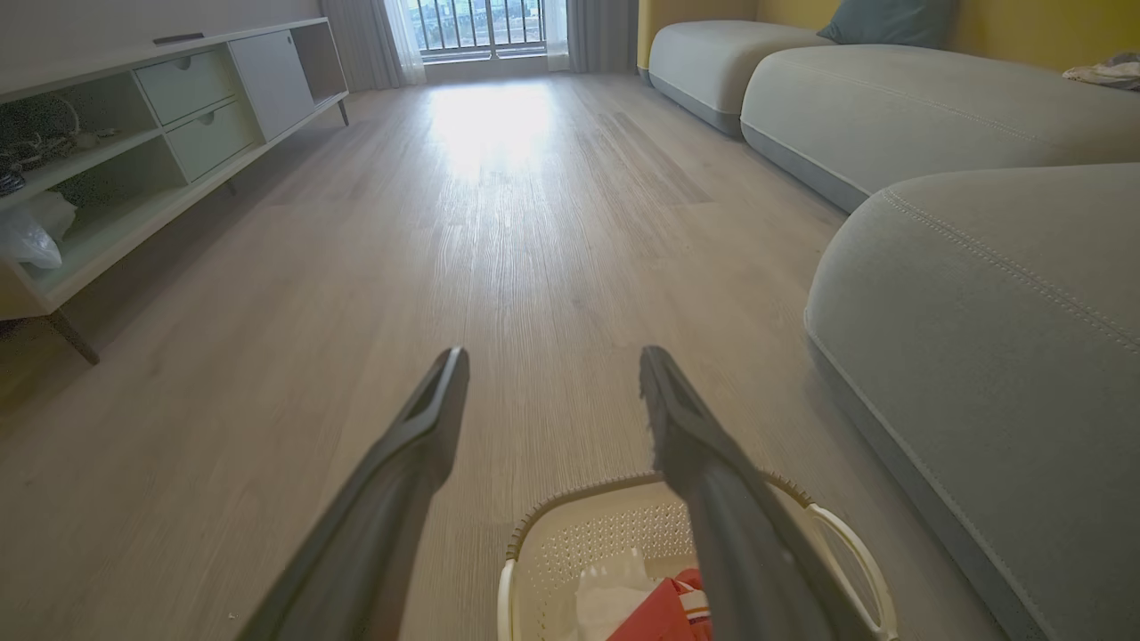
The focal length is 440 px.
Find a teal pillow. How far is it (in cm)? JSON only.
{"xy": [849, 29], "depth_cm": 149.6}
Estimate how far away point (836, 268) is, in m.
0.579
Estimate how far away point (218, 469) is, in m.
0.646
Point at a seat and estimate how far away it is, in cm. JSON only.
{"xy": [706, 54], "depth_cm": 178.1}
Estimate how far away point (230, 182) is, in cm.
157.6
